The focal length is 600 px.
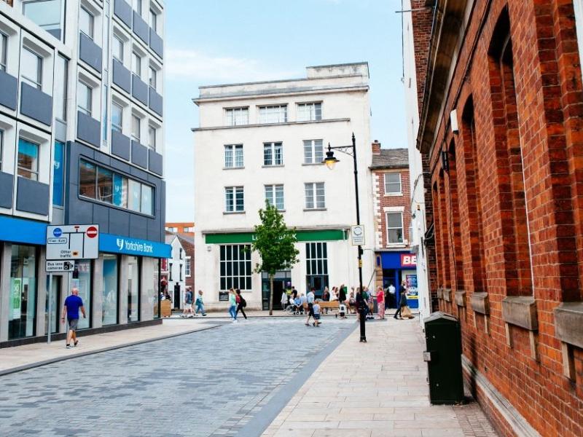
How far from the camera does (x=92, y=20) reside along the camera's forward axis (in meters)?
22.2

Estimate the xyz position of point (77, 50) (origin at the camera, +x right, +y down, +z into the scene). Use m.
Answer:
(-7.45, -5.86, 20.51)

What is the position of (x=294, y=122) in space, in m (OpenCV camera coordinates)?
(0.16, -6.89, 43.49)

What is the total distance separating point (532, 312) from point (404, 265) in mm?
36546

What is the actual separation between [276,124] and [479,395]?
37123 millimetres

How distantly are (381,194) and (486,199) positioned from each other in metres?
35.2

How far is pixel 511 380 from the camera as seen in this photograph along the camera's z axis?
560cm

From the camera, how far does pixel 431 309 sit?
17348mm

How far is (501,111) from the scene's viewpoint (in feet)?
18.9

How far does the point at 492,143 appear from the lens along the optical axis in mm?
5919

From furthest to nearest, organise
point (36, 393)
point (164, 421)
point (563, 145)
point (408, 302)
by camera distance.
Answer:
1. point (408, 302)
2. point (36, 393)
3. point (164, 421)
4. point (563, 145)

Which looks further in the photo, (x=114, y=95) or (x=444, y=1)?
(x=114, y=95)

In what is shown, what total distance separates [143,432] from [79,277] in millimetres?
15175

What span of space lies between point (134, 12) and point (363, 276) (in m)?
22.8

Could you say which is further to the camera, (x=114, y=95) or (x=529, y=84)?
(x=114, y=95)

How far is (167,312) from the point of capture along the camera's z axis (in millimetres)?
36450

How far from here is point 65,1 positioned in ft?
66.7

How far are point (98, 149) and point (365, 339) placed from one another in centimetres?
1170

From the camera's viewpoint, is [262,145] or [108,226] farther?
[262,145]

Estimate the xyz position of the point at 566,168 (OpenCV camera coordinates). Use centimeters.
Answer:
(163, -30, 373)

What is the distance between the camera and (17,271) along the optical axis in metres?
17.1

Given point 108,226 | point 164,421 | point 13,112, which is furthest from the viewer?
point 108,226

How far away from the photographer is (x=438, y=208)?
13745 mm
